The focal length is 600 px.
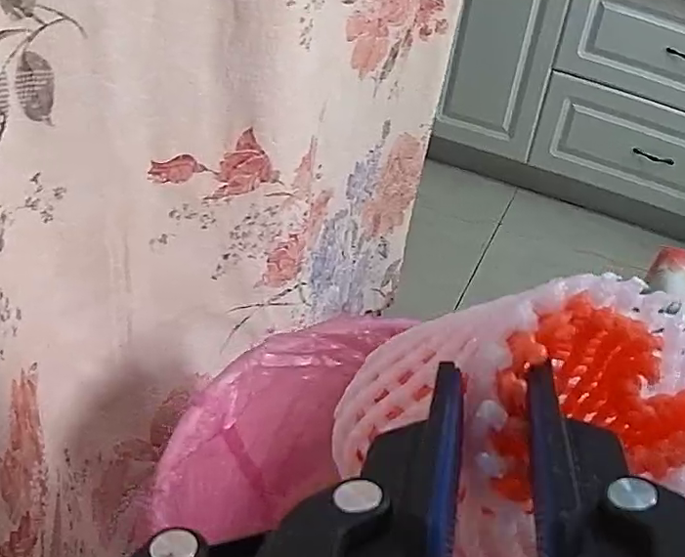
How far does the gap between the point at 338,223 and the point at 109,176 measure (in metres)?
0.291

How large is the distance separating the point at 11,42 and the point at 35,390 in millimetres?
147

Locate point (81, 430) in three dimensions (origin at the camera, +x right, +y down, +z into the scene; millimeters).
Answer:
(-144, 81, 298)

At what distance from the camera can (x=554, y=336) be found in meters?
0.125

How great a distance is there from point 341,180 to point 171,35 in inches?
10.44

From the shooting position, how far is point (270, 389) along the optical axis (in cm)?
31.2

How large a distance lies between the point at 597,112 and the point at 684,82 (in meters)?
0.278

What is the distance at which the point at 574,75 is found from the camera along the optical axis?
1580 millimetres

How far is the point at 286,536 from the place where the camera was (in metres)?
0.076

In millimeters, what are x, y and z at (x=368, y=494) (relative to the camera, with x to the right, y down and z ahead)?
(3, 31, 82)

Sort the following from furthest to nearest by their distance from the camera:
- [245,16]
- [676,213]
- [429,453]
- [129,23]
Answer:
[676,213] > [245,16] > [129,23] > [429,453]

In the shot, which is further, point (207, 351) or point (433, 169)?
point (433, 169)

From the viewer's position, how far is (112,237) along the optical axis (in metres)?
0.288

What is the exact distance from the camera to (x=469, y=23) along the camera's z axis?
1.647 m

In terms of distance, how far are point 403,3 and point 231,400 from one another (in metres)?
0.362

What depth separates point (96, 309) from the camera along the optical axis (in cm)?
29.2

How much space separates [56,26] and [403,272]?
1327 millimetres

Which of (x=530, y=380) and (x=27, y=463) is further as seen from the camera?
(x=27, y=463)

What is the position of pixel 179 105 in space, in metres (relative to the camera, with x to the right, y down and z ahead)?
(-0.087, -0.086, 0.294)

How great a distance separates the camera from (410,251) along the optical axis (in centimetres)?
157.1

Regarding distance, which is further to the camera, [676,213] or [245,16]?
[676,213]

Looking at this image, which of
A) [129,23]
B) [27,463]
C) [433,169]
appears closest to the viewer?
[27,463]

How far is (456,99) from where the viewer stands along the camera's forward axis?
1.796 metres
